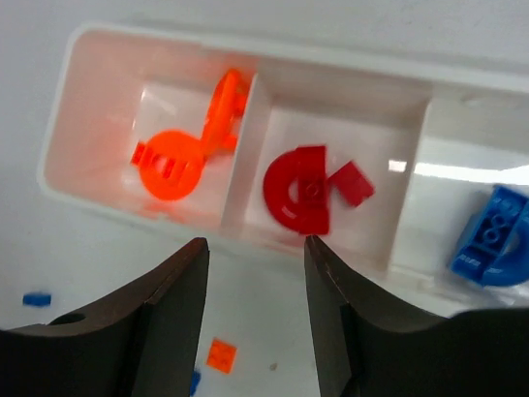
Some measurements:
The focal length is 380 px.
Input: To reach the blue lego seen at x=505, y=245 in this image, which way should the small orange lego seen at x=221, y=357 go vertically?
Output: Up
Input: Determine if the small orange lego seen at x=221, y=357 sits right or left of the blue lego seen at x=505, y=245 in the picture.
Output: Left
